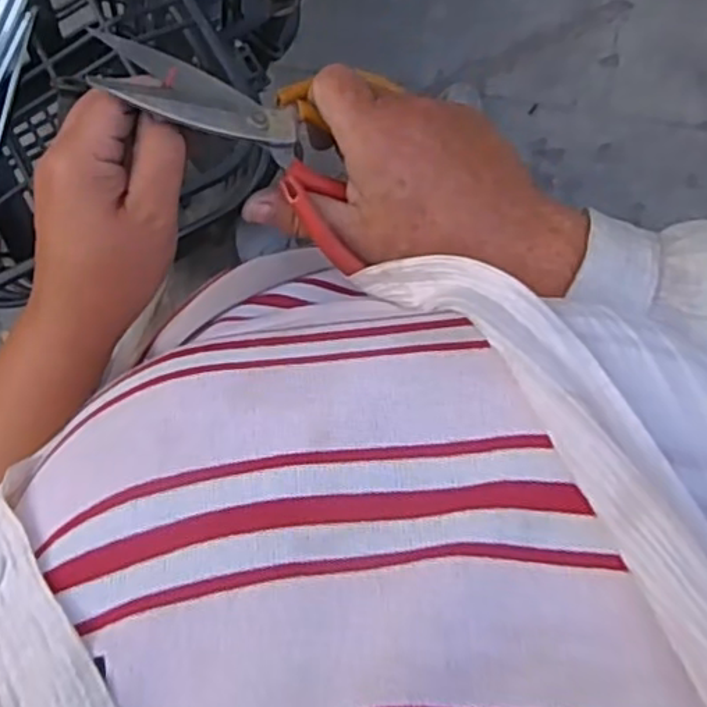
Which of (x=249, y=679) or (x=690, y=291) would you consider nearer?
(x=249, y=679)

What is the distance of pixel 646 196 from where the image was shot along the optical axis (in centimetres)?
143.1

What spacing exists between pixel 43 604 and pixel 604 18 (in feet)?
4.631

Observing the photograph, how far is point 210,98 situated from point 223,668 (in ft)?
0.768

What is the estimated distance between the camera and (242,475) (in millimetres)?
233

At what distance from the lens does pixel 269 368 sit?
0.254 meters

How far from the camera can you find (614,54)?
1.346m

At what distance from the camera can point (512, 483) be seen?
0.229 metres

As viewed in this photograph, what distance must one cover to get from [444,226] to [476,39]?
3.735 ft

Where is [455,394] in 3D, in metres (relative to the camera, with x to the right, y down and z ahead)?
(0.029, 0.010, 0.246)

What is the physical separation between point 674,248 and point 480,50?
111.2cm

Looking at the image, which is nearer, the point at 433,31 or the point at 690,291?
the point at 690,291

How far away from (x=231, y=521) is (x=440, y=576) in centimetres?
5.6

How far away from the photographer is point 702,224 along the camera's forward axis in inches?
14.65

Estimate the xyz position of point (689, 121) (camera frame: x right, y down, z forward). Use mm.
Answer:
(577, -416, 1419)

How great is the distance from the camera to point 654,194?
1.430 meters

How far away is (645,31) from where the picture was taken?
4.451 ft

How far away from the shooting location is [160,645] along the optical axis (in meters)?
0.211

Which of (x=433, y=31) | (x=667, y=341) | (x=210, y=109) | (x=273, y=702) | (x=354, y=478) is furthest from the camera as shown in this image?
(x=433, y=31)

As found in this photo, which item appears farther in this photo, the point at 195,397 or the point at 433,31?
the point at 433,31

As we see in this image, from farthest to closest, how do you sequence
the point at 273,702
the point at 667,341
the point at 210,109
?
the point at 210,109 → the point at 667,341 → the point at 273,702

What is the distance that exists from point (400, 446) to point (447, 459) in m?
0.013

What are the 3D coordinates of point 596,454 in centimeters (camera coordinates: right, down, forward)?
(5.9, 2.3, 21.7)
